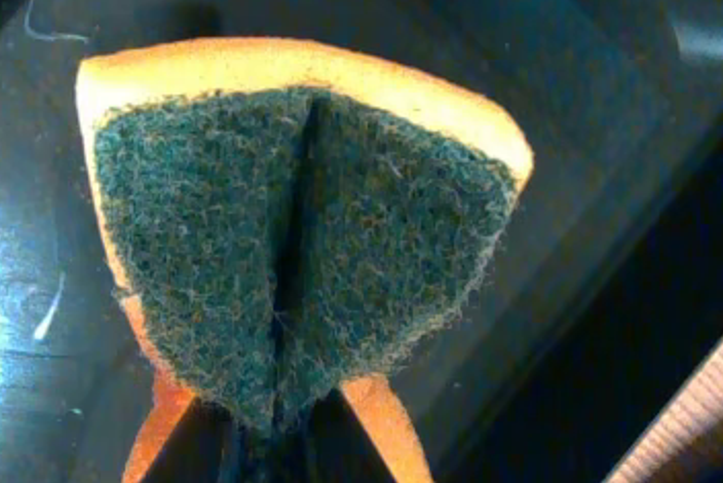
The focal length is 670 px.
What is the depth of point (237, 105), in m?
0.076
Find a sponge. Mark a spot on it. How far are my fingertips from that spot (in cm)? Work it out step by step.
Where the fingertips would meet: pixel (262, 404), depth ≈ 9.5 cm
Sponge: pixel (309, 175), depth ≈ 8.0 cm
Forward = object depth - fingertip depth = 8.0 - 9.5 = -1.5 cm
Right of the fingertips ≈ 0.6 cm
Down from the fingertips ≈ -3.3 cm
Distance = √(forward² + right² + down²) = √((-1.5)² + 0.6² + (-3.3)²) = 3.7 cm
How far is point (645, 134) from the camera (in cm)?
18.7
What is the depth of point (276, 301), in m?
0.081
